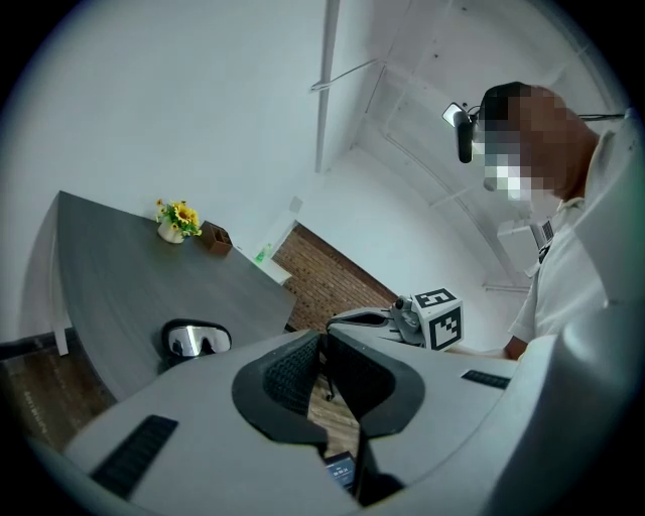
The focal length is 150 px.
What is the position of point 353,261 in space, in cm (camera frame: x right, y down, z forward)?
(46.7, 5.7, 206.2)

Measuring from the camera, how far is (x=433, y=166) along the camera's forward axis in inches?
63.70

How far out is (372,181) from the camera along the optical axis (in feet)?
6.774

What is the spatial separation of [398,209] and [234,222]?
2144 mm

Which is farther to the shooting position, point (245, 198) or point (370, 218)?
point (370, 218)

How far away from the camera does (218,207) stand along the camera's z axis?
85.4cm

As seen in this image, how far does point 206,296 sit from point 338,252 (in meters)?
1.890

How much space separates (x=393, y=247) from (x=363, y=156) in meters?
1.469

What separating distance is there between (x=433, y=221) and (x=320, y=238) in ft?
6.108

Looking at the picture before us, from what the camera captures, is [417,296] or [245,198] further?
[245,198]

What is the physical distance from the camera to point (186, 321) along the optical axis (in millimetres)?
239

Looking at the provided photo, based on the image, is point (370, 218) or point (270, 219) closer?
point (270, 219)

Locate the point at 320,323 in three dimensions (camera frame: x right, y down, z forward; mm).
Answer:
(28, 978, 2169)

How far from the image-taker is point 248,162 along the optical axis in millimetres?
822

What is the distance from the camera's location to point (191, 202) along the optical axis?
645mm

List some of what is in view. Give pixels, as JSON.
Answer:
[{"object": "glasses", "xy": [197, 341]}]

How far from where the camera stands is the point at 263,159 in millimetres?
919

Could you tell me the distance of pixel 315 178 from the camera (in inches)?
78.28
